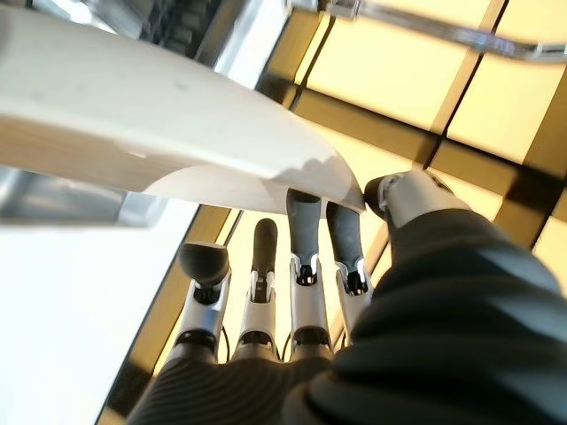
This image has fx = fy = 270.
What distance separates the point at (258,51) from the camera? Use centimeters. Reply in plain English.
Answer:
The depth of the point at (258,51) is 36.2 cm.
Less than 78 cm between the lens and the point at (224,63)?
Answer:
Yes
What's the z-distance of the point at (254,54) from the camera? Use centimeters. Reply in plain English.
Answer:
Along the camera's viewing axis, the point at (254,54) is 35.8 cm out.
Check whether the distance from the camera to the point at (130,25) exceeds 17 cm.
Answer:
Yes
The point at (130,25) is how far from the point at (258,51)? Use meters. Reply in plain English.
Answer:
Between the point at (258,51) and the point at (130,25), the distance is 0.154 m.
